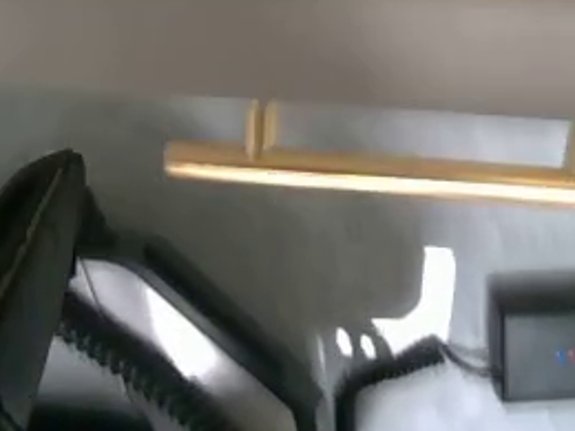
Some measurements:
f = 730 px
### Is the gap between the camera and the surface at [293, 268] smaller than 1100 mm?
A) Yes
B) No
A)

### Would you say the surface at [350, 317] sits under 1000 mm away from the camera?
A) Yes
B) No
A)

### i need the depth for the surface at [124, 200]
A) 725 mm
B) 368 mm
A)

